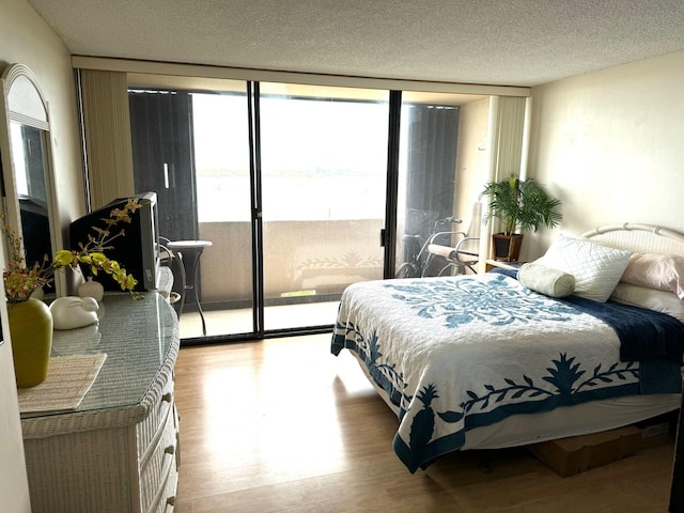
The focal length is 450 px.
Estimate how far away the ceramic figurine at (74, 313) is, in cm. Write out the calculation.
Edge pixels: (49, 307), (99, 307)
Physical size: about 21.2 cm
Size in the image = 99 - 49 = 50 px
Distance from the camera = focal length * physical size / size in the image = 450 * 21.2 / 50 = 190.8 cm
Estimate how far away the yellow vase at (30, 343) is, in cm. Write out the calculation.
Edge pixels: (28, 299), (36, 386)
Physical size: about 26.4 cm
Size in the image = sqrt((36 - 28)^2 + (386 - 299)^2) = 87 px
Distance from the camera = focal length * physical size / size in the image = 450 * 26.4 / 87 = 136.6 cm
